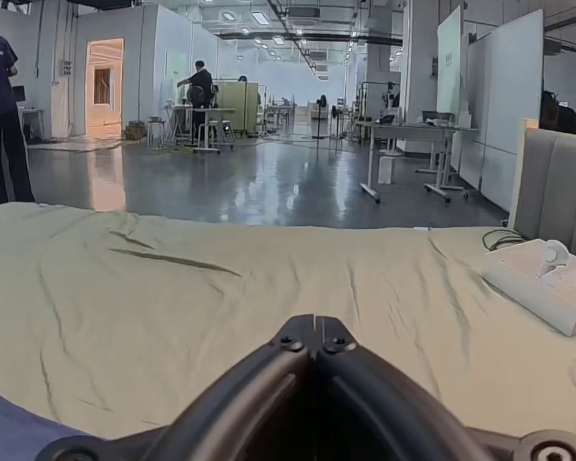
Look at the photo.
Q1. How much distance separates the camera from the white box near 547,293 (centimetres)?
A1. 56 cm

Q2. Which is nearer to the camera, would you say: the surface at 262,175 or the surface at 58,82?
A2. The surface at 262,175

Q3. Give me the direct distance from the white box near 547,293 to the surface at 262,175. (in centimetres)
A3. 382 cm

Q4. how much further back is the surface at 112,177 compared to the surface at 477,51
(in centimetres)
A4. 69 cm

